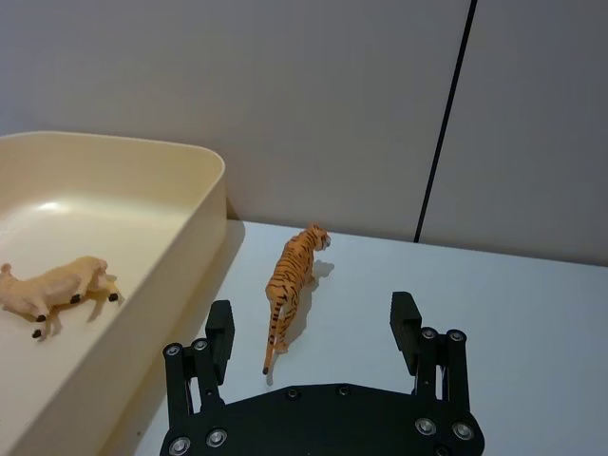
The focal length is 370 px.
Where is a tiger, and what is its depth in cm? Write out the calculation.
Location: (292, 270)
Endpoints: (265, 289), (298, 302)
Apparent size = √((298 − 265)² + (302 − 289)²) = 35 px
Actual size ≈ 2.6 cm
Depth = focal length × actual size ÷ apparent size = 370 × 2.6 ÷ 35 = 27.5 cm
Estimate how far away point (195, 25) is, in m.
0.31
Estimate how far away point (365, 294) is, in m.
0.33
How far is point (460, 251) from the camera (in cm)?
38.1
